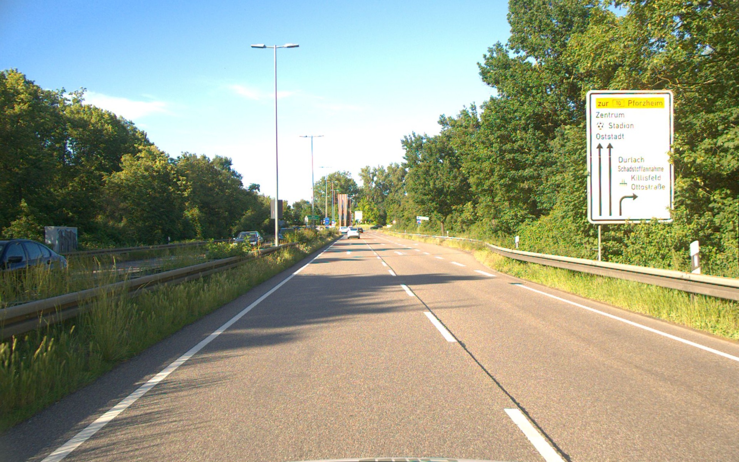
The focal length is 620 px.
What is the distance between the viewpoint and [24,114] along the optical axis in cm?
4029

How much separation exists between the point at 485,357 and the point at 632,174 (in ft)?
33.6

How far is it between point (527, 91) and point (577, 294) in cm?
2370

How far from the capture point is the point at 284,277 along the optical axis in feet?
63.1

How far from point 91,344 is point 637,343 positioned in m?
6.88

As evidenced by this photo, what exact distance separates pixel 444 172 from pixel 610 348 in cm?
5814

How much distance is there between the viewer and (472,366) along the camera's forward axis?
6914mm

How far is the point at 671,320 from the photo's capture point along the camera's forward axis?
33.0 ft

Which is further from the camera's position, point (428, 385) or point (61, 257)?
point (61, 257)

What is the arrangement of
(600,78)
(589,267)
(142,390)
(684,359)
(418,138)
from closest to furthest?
(142,390), (684,359), (589,267), (600,78), (418,138)

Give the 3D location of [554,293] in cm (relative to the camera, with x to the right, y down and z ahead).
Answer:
(419, 149, 1455)

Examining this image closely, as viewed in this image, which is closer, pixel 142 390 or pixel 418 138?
pixel 142 390

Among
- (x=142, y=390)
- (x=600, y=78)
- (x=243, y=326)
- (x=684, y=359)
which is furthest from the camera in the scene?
(x=600, y=78)

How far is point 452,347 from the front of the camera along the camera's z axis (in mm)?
8018

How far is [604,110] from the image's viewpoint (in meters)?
15.8

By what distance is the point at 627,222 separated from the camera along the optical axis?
58.3 ft

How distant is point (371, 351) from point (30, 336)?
391 centimetres

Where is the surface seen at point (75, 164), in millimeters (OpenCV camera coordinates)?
(-32693, -6509, 67679)

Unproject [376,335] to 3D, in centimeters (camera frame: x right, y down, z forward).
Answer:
(2, 147, 884)

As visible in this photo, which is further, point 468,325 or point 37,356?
point 468,325

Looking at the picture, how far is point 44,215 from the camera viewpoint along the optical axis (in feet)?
114

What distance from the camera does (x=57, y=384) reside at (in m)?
5.87

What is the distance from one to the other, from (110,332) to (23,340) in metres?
1.63
